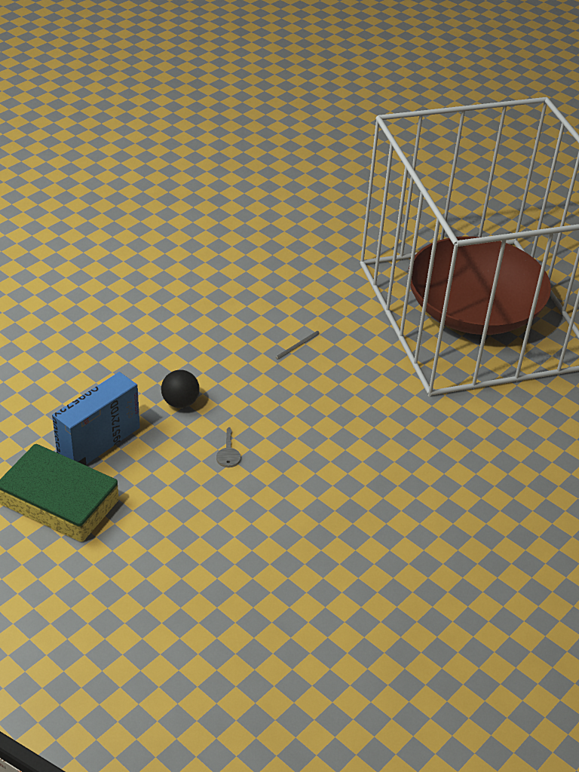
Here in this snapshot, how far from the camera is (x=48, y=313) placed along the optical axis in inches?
57.06

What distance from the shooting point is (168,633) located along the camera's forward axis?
1.12 metres

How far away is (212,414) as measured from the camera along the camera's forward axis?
4.387ft

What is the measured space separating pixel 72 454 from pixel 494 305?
0.57 meters

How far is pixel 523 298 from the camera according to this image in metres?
1.49

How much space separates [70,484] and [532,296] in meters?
0.62

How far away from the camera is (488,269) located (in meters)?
1.53

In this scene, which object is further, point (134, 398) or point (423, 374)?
point (423, 374)

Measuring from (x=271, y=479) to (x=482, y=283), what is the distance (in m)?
0.43

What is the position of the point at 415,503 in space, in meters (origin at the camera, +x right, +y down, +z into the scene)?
(0.132, 0.123, 1.256)

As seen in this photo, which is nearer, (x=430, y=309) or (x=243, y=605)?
(x=243, y=605)

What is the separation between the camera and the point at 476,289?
151.6 centimetres

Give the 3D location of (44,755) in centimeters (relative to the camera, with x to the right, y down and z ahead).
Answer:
(-21.0, 31.6, 102.8)

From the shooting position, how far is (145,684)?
42.65 inches

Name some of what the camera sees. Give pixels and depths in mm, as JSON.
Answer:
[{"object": "bowl", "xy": [479, 286], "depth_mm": 1520}, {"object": "key", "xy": [228, 453], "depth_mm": 1290}]

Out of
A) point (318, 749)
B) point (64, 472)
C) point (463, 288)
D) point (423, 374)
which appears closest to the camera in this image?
point (318, 749)

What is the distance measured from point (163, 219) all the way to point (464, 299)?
0.42 metres

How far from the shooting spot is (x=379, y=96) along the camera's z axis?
6.099 ft
